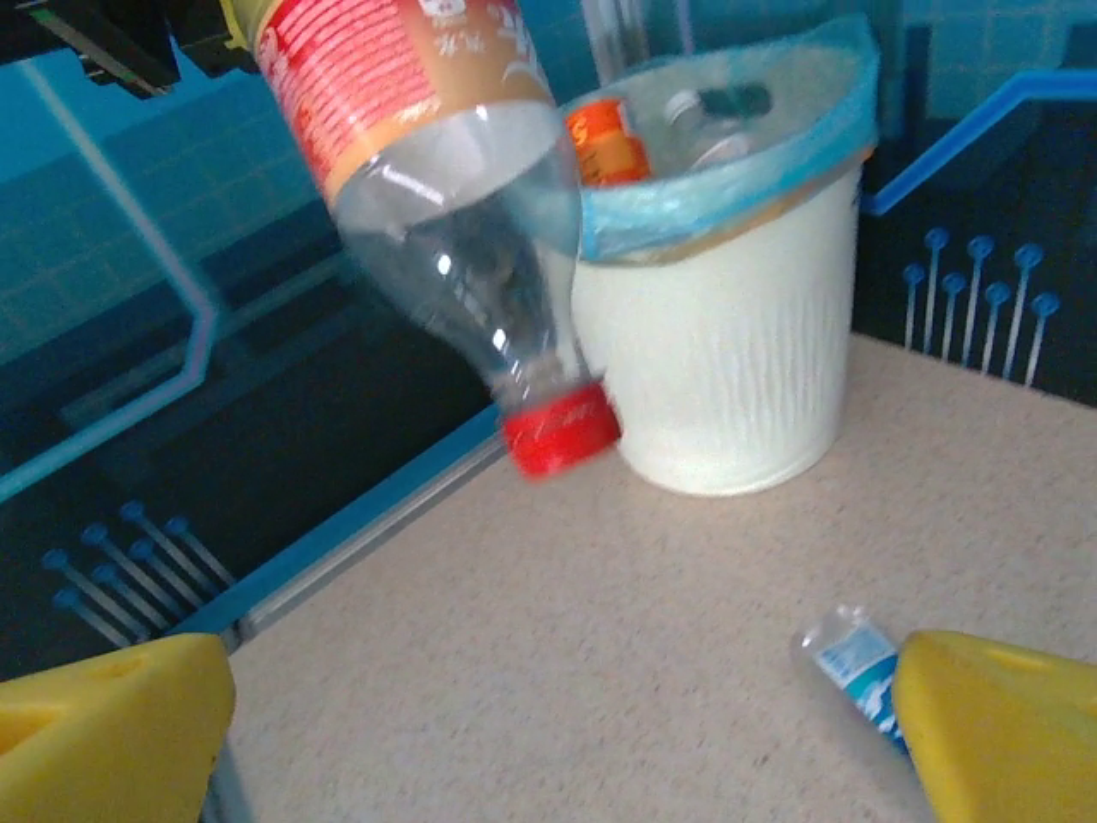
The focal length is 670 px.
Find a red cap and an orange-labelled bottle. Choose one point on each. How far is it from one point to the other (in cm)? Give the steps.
Red cap: at (559, 431), depth ≈ 16.5 cm
Orange-labelled bottle: at (605, 141), depth ≈ 46.4 cm
Difference in the image plane ≈ 19.9 cm
Depth difference = 46.4 − 16.5 = 29.9 cm
Distance = √(difference in the image plane² + depth difference²) = √(19.9² + 29.9²) = 35.9 cm
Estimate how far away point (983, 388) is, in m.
0.598
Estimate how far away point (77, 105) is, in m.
0.491
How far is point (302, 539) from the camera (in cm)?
73.5
